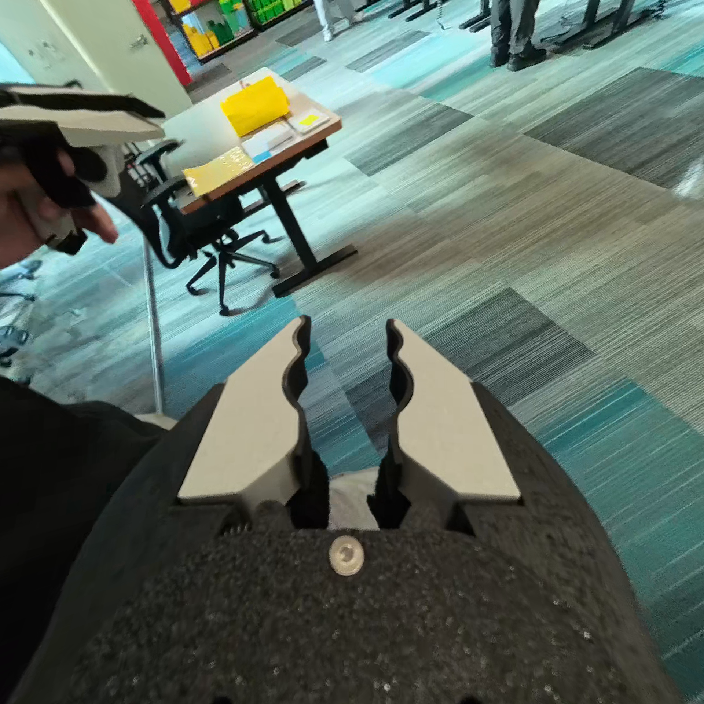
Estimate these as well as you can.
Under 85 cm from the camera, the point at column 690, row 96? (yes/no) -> no
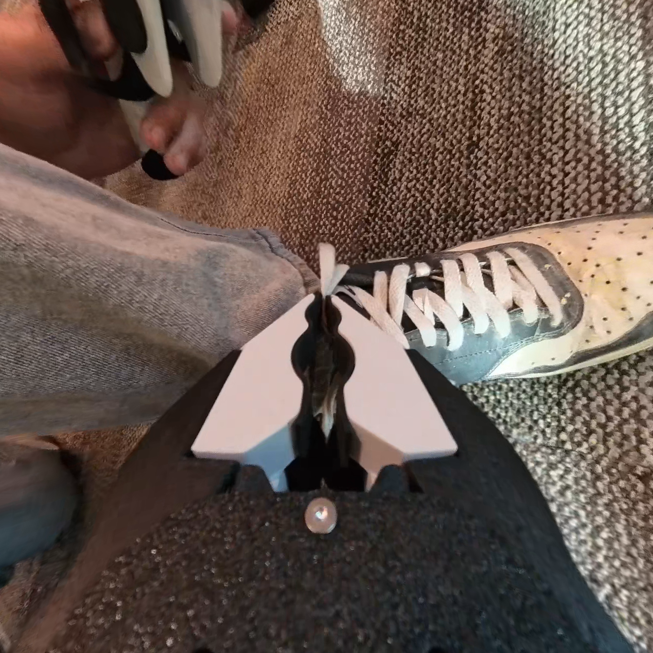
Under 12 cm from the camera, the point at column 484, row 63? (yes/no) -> no
